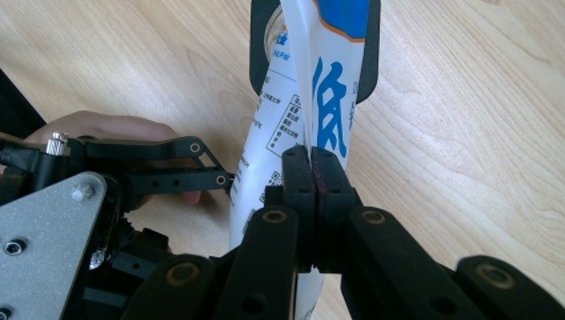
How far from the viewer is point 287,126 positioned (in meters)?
0.13

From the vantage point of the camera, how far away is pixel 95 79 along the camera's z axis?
25.3 cm

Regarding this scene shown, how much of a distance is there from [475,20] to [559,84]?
8.7 cm

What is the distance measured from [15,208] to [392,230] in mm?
111

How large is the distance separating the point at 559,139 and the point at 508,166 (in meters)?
0.04

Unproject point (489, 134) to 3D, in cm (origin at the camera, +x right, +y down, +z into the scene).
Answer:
(17.4, -2.2, 24.1)

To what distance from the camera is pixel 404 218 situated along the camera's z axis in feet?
0.81

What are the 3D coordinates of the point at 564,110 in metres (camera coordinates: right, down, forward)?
(0.233, -0.041, 0.238)

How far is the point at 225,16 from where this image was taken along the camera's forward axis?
0.803ft

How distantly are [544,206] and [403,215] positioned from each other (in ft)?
0.39

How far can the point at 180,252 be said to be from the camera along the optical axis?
25.9 cm

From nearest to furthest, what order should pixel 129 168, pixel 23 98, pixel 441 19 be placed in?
pixel 129 168 < pixel 441 19 < pixel 23 98

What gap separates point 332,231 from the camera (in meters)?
0.08

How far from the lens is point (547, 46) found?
235 mm

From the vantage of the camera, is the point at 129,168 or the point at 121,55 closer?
the point at 129,168

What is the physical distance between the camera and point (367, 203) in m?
0.25
